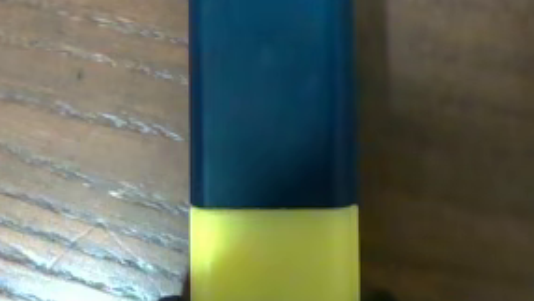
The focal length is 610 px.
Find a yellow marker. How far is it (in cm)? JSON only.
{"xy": [275, 229], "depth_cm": 8.1}
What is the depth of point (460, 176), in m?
0.100
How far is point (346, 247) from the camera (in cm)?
8.2
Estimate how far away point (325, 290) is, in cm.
8.1
